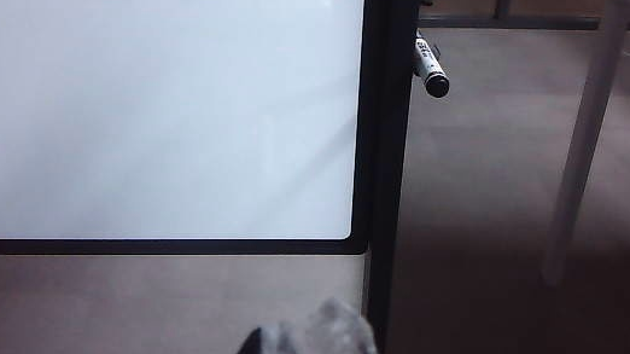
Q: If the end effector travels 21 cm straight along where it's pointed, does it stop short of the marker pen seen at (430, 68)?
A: yes
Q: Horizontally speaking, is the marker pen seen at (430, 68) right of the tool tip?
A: yes
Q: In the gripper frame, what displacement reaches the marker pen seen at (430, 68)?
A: right: 7.9 cm, down: 8.7 cm, forward: 28.7 cm
